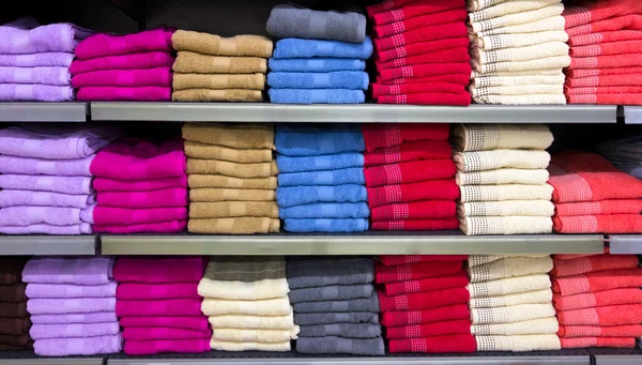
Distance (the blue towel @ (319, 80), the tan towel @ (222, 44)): 0.31 m
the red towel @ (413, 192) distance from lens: 1.91 m
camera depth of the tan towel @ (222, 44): 1.80 m
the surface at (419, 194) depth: 1.91 m
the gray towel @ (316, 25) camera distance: 1.78 m
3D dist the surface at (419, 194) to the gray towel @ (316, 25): 0.61 m
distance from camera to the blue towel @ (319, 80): 1.81 m
